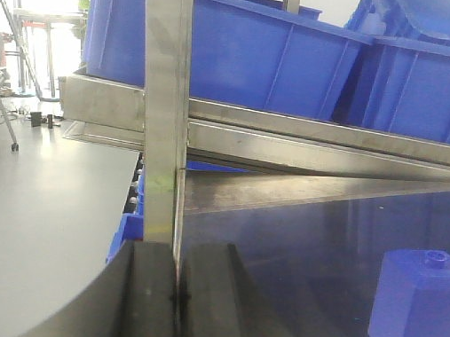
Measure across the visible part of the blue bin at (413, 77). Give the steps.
Actual size ≈ 14.1 cm
Edges: (403, 133), (420, 42)
Size in the image = √((420 − 403)² + (133 − 42)²) = 93 px
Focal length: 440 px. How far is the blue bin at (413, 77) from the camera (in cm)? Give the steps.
Depth = focal length × actual size ÷ size in the image = 440 × 14.1 ÷ 93 = 66.7 cm
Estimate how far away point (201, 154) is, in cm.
65.7
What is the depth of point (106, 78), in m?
0.683
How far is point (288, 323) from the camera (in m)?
0.331
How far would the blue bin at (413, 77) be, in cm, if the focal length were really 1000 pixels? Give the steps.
Depth = focal length × actual size ÷ size in the image = 1000 × 14.1 ÷ 93 = 151.6 cm
